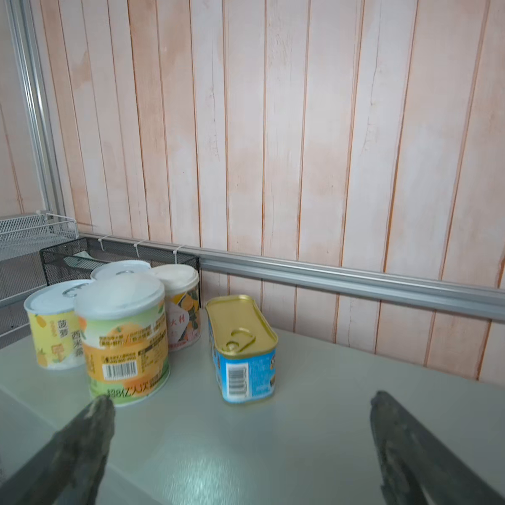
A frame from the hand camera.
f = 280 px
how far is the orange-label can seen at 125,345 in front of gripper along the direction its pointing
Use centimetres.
Close to 11.1 cm.
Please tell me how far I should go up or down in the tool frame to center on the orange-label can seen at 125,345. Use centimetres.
Shift 8.4 cm down.
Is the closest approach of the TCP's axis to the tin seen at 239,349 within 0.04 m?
no
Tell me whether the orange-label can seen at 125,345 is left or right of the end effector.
Hmm, left.
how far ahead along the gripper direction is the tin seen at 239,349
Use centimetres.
Around 10.9 cm forward.
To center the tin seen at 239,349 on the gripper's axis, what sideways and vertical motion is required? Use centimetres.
It's 0.2 cm right and 8.7 cm down.
